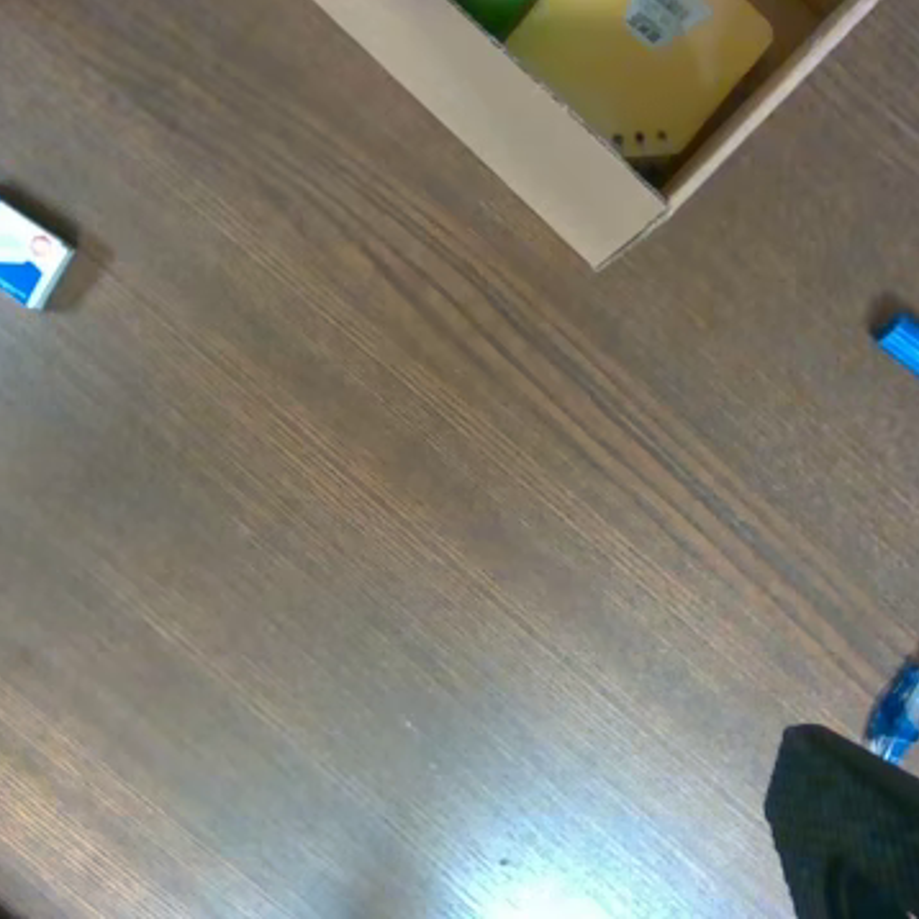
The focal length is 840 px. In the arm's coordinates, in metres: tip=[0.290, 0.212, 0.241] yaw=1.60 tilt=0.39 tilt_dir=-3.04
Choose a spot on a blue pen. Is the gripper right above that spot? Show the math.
Blue pen: at (902, 709)
Going straight down, the gripper lands at: (399, 514)
Offset right in the image ≈ 0.205 m
Offset up in the image ≈ -0.078 m
Image right, in the arm's axes = (cos(yaw), sin(yaw)) = (cos(1.60), sin(1.60)) = (-0.029, 1.000)
Image up, in the arm's axes = (-sin(yaw), cos(yaw)) = (-1.000, -0.029)
Move = offset right × image right + offset up × image up = 0.205 × (-0.029, 1.000) + (-0.078) × (-1.000, -0.029) = (0.072, 0.207) m
Target = tip + move = (0.290, 0.212) + (0.072, 0.207) = (0.362, 0.419) m
Distance to move = √(0.072² + 0.207²) = 0.219 m
Lined up (within 0.02 m)? 0.219 ≥ 0.02, so no
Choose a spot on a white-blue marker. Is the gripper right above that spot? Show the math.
White-blue marker: at (917, 350)
Going straight down, the gripper lands at: (399, 514)
Offset right in the image ≈ 0.201 m
Offset up in the image ≈ 0.067 m
Image right, in the arm's axes = (cos(yaw), sin(yaw)) = (cos(1.60), sin(1.60)) = (-0.029, 1.000)
Image up, in the arm's axes = (-sin(yaw), cos(yaw)) = (-1.000, -0.029)
Move = offset right × image right + offset up × image up = 0.201 × (-0.029, 1.000) + 0.067 × (-1.000, -0.029) = (-0.073, 0.199) m
Target = tip + move = (0.290, 0.212) + (-0.073, 0.199) = (0.217, 0.411) m
Distance to move = √((-0.073)² + 0.199²) = 0.212 m
Lined up (within 0.02 m)? 0.212 ≥ 0.02, so no
